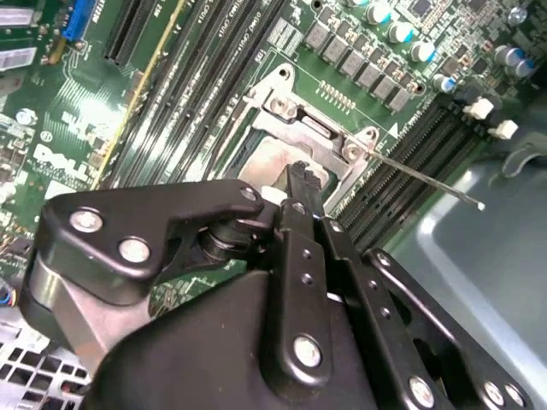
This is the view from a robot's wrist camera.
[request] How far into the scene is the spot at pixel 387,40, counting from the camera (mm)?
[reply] It's about 158mm away.
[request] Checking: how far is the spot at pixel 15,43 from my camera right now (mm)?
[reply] That's 110mm.
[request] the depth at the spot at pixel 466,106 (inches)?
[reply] Its depth is about 6.5in.
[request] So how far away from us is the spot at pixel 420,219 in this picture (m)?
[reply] About 0.208m from the camera.
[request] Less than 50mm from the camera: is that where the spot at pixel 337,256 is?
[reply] no
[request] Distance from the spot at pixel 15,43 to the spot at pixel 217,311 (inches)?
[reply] Roughly 4.4in in a straight line.
